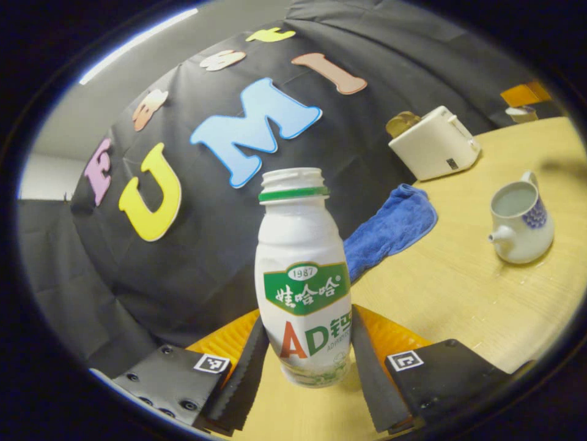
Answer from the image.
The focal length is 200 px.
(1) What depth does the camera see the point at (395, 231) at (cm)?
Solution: 38.9 centimeters
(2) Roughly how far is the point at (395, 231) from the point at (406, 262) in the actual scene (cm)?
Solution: 10.3 centimeters
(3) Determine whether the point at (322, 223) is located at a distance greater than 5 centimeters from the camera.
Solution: Yes
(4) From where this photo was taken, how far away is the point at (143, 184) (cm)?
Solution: 62.1 centimeters
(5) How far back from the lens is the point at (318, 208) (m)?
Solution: 0.098 meters
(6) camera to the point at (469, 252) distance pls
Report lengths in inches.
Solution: 7.5 inches
